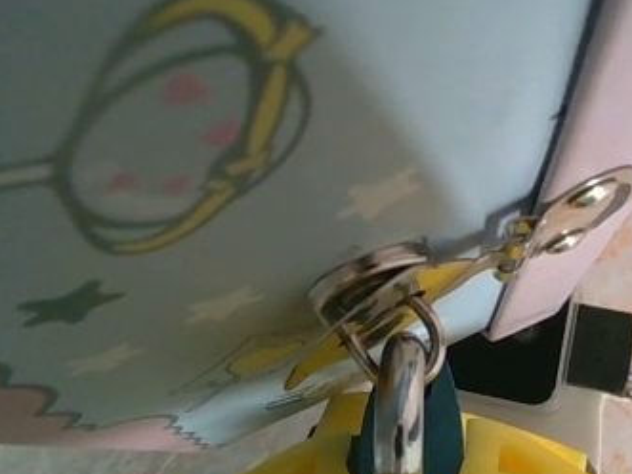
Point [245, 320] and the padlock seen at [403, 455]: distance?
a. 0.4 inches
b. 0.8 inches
b.
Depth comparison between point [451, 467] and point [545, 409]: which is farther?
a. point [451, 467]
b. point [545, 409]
b.
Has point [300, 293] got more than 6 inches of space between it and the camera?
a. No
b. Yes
a.
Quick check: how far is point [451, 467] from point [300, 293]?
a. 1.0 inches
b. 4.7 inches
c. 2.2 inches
a.
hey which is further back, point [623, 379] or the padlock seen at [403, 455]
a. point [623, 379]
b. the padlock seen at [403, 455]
a.
